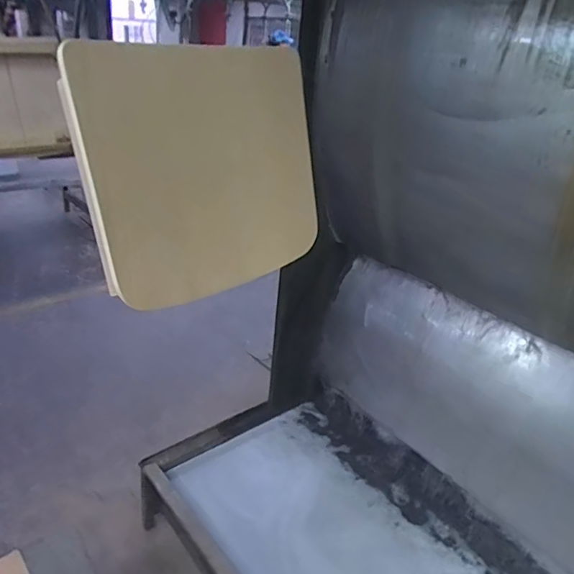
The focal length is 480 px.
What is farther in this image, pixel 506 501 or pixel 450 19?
pixel 506 501

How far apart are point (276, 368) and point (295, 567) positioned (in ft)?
3.11

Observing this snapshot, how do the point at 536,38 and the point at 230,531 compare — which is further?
the point at 230,531

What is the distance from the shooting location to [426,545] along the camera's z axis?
6.202 ft

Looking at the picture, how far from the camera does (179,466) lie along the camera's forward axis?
211.4cm

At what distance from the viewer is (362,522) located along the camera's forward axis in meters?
1.92

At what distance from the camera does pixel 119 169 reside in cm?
69.5

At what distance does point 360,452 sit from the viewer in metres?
2.37

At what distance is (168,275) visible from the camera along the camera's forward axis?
31.70 inches

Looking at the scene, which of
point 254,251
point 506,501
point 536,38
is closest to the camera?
point 254,251

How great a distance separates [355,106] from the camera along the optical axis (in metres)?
1.83

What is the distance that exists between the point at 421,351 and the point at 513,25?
4.255ft

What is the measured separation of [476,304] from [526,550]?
958 mm

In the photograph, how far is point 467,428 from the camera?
2.02m

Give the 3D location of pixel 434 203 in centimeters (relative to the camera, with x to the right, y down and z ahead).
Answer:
(55.0, -31.0, 178.6)

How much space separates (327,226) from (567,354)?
107.3cm

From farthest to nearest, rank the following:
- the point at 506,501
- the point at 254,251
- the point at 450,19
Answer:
the point at 506,501 → the point at 450,19 → the point at 254,251

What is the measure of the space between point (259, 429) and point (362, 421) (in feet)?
1.74

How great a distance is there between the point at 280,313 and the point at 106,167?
1621 millimetres

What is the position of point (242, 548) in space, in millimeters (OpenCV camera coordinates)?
(-155, 899, 1644)

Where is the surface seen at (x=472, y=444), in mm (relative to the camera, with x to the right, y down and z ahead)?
(776, 661, 2002)

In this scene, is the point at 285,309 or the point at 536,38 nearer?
the point at 536,38

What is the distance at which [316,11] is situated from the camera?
5.785ft
